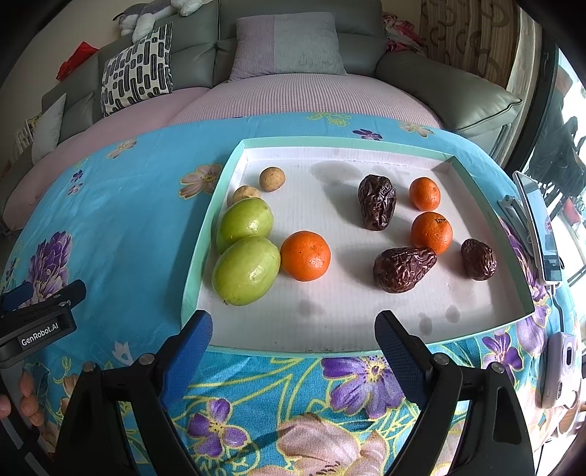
The tray at <205, 234>, compared to the smaller orange at <431, 233>, appears on the left side in the image.
To place the large orange at <305, 255> at the smaller orange at <431, 233>, the robot would have to move it horizontally to the right in the image.
